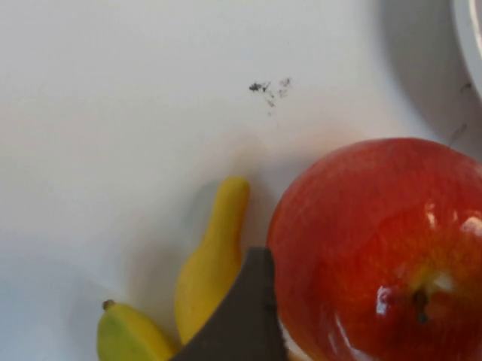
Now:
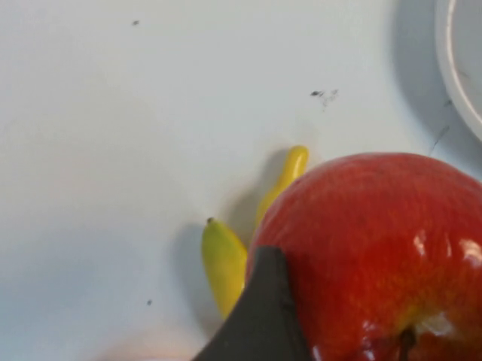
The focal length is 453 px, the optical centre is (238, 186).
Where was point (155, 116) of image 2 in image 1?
[10, 143]
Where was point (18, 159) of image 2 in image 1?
out of view
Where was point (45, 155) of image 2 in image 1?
out of view
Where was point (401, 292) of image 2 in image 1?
moved
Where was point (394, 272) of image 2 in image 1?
moved
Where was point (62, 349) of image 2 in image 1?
out of view
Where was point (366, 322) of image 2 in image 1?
moved
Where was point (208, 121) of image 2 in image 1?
[93, 145]
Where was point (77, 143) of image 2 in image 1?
out of view
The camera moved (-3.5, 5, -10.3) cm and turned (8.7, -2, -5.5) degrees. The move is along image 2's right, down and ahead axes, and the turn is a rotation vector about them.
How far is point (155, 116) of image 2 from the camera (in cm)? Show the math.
In image 1: (10, 143)
Lens distortion: small
Without the rotation = (10, 143) rotated by (-8.7, 2, 5.5) degrees = (33, 192)
Disparity in x = 33 - 155 = -122 px
Pixels from centre = 33 - 238 = -205 px
Depth = (focal length * move right - pixels from centre * move ahead) / disparity = (453 * (-3.5) - (-205) * (-10.3)) / (-122) = (-1585.5 - 2111.5) / (-122) = -3697 / (-122) = 30.3 cm
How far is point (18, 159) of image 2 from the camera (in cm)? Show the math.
In image 1: out of view, so can't triangulate
Depth ~ 32.6 cm
